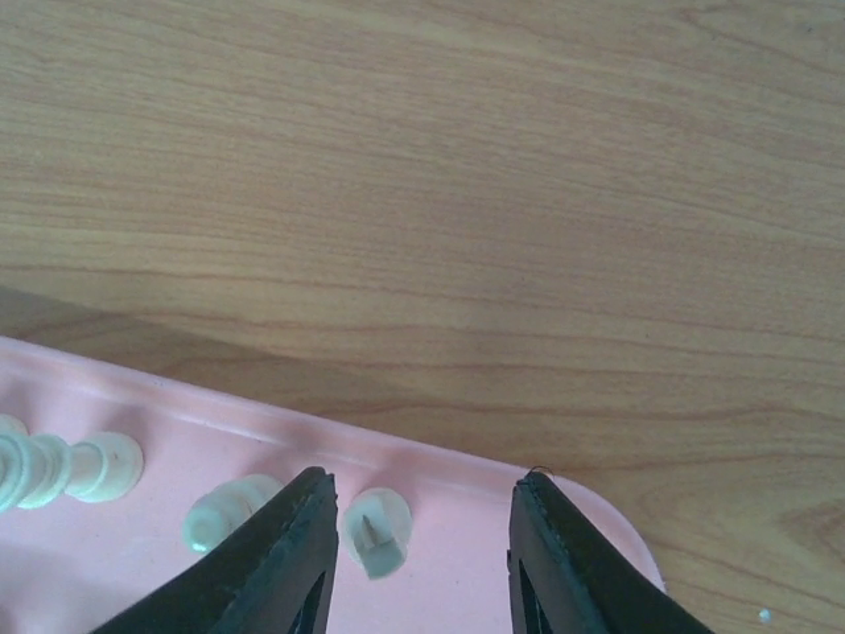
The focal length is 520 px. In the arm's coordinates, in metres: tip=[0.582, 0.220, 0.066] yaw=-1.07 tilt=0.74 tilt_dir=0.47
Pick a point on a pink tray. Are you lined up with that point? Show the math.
Pink tray: at (77, 562)
Going straight down, the gripper lands at: (425, 490)
Gap right in the picture ≈ -0.090 m
Gap up in the picture ≈ -0.019 m
Picture right, in the arm's axes = (cos(yaw), sin(yaw)) = (cos(-1.07), sin(-1.07)) = (0.480, -0.877)
Picture up, in the arm's axes = (-sin(yaw), cos(yaw)) = (0.877, 0.480)
Move = gap right × picture right + gap up × picture up = -0.090 × (0.480, -0.877) + (-0.019) × (0.877, 0.480) = (-0.060, 0.070) m
Target = tip + move = (0.582, 0.220) + (-0.060, 0.070) = (0.522, 0.290) m
Length of the move = √((-0.060)² + 0.070²) = 0.092 m
Lined up (within 0.02 m)? 0.092 ≥ 0.02, so no
